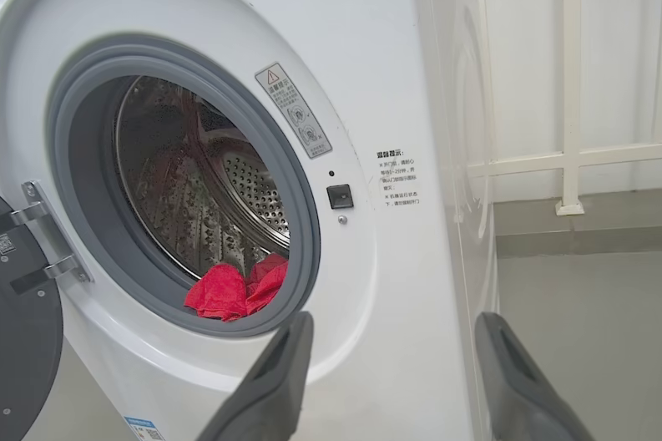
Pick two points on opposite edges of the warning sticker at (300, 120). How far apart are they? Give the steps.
Actual span ≈ 8.1 cm
Opposite edges: (266, 69), (323, 153)
Apparent span = √((323 − 266)² + (153 − 69)²) = 102 px
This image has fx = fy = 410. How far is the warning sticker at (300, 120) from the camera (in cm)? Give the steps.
Distance from the camera = focal length × actual span / apparent span = 410 × 8.1 / 102 = 32.6 cm
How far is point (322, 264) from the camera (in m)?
0.411
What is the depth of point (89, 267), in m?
0.517
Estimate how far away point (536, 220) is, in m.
1.065
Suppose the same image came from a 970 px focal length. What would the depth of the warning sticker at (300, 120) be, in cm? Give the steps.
Distance from the camera = focal length × actual span / apparent span = 970 × 8.1 / 102 = 77.0 cm
